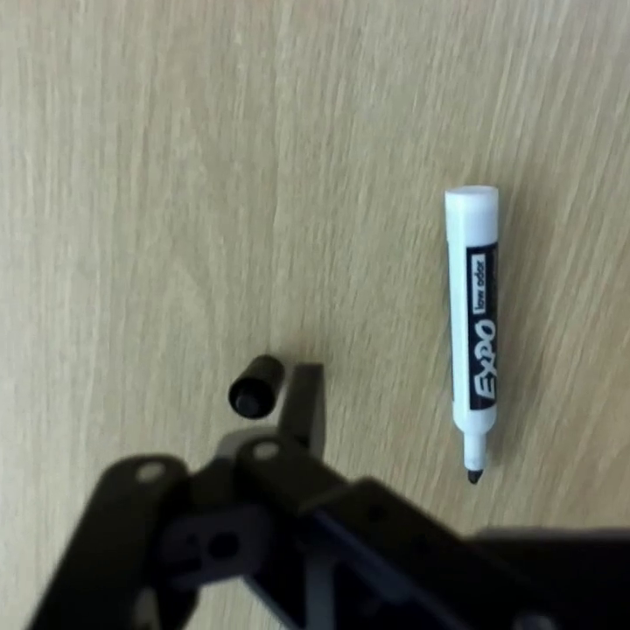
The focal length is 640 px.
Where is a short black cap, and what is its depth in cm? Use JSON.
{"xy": [254, 390], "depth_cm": 24.2}
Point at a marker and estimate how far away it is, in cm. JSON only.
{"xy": [472, 199], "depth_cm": 21.7}
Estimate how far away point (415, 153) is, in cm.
22.9
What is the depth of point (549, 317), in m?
0.25
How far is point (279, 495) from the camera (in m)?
0.10
